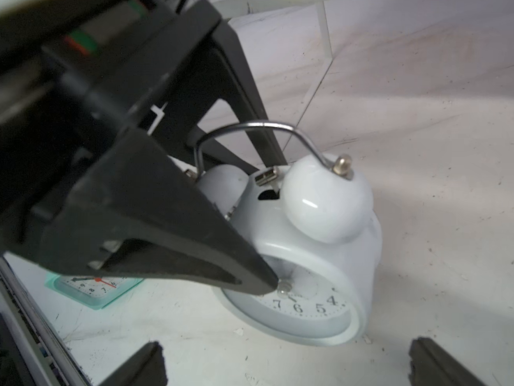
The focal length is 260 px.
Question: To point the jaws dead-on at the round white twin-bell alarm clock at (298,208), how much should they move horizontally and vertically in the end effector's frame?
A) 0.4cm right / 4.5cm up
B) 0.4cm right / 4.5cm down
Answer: A

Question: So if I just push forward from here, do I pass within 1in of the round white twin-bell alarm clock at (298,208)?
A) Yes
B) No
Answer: B

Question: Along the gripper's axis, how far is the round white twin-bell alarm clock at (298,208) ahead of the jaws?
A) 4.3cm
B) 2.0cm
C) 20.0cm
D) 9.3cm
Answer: B

